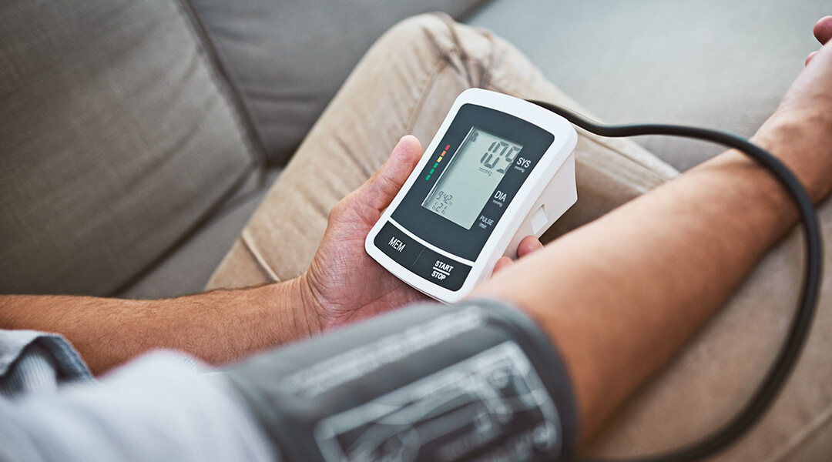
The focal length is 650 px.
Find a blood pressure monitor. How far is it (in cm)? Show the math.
Position in the image: (476, 193)
Edges: (397, 276), (552, 114)
Apparent span = √((552 - 397)² + (276 - 114)²) = 224 px
Actual span ≈ 14.0 cm
Distance = focal length × actual span / apparent span = 650 × 14.0 / 224 = 40.6 cm
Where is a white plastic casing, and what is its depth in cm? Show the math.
Position in the image: (521, 209)
Edges: (409, 284), (569, 123)
Apparent span = √((569 - 409)² + (284 - 123)²) = 227 px
Actual span ≈ 13.6 cm
Distance = focal length × actual span / apparent span = 650 × 13.6 / 227 = 38.9 cm
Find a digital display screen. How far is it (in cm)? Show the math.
Position in the image: (471, 177)
Edges: (443, 216), (501, 138)
Apparent span = √((501 - 443)² + (216 - 138)²) = 97 px
Actual span ≈ 6.2 cm
Distance = focal length × actual span / apparent span = 650 × 6.2 / 97 = 41.5 cm
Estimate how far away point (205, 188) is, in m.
0.62
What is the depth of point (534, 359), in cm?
25.0
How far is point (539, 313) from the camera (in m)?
0.26
